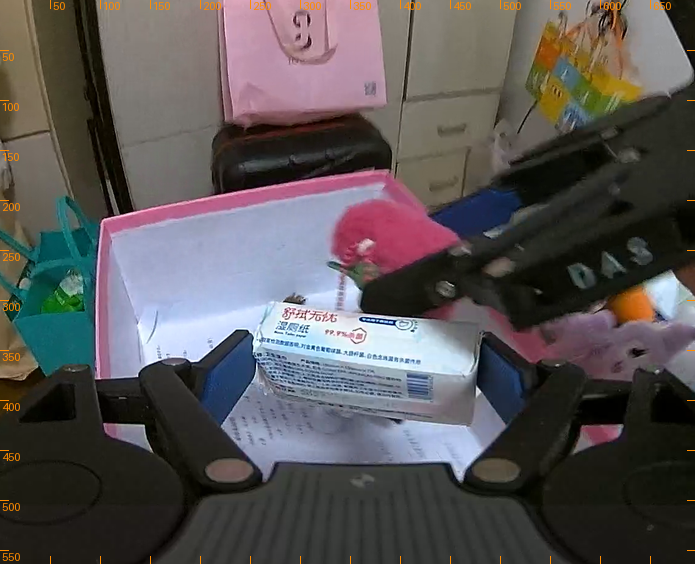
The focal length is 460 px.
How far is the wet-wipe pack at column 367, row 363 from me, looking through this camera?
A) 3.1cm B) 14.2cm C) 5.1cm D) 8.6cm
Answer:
B
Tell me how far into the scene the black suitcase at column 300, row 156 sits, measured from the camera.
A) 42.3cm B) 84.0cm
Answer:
B
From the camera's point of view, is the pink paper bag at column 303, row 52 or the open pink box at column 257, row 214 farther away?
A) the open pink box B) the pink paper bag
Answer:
B
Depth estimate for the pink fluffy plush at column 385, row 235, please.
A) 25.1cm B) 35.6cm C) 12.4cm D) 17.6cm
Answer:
D
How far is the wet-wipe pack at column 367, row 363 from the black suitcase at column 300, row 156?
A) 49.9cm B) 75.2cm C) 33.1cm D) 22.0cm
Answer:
B
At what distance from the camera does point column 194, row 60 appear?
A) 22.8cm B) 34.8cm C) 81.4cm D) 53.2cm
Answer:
C
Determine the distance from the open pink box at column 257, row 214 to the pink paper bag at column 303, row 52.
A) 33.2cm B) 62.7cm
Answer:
B
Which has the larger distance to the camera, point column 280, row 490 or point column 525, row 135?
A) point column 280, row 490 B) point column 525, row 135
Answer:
B
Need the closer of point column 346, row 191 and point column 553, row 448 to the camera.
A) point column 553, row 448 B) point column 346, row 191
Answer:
A
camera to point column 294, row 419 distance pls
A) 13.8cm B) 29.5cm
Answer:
B
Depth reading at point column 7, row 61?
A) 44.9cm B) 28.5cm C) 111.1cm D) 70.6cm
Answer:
D
